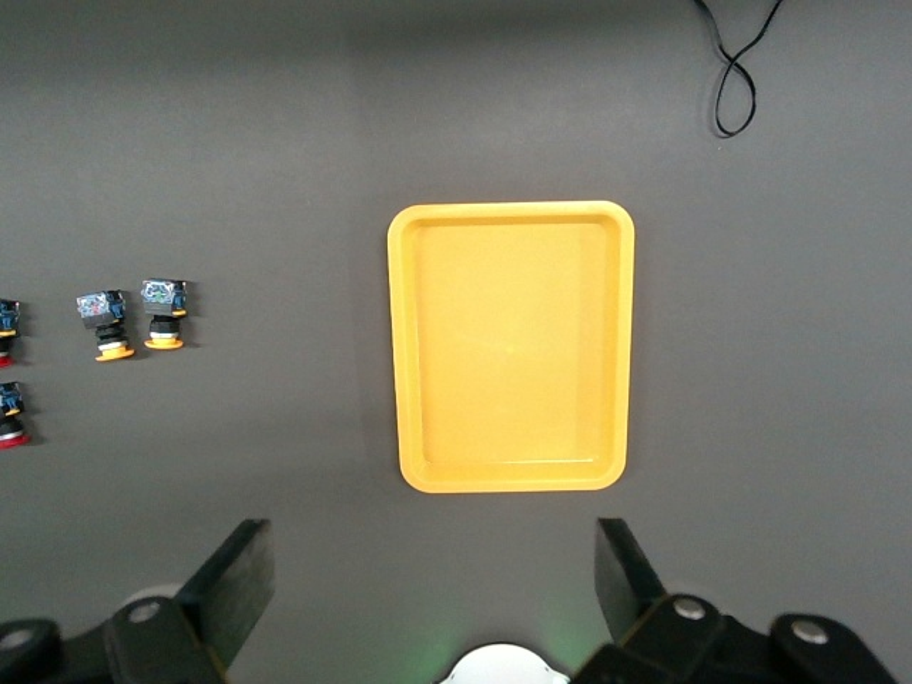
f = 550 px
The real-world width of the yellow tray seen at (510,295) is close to 26.4 cm.
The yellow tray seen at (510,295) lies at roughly 63.2 cm from the camera.
